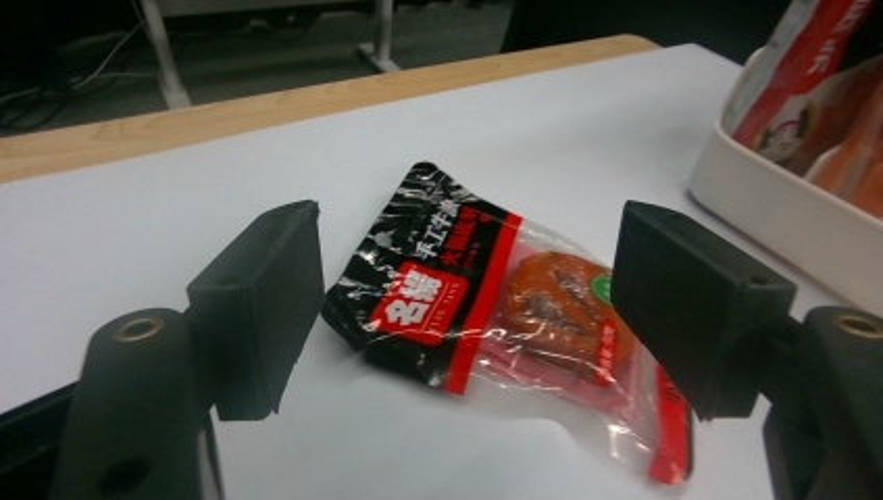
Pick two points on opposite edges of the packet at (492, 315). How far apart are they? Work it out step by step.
True span ≈ 15.5 cm
Edges: (363, 242), (690, 426)
Span in the image = √((690 - 363)² + (426 - 242)²) = 375 px
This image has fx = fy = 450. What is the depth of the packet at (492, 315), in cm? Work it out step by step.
Depth = focal length · true span / span in the image = 450 · 15.5 / 375 = 18.6 cm
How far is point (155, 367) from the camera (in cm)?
6.0
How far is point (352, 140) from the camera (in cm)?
29.4
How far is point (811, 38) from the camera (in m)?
0.221
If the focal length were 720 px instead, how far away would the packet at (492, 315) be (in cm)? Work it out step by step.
Depth = focal length · true span / span in the image = 720 · 15.5 / 375 = 29.8 cm
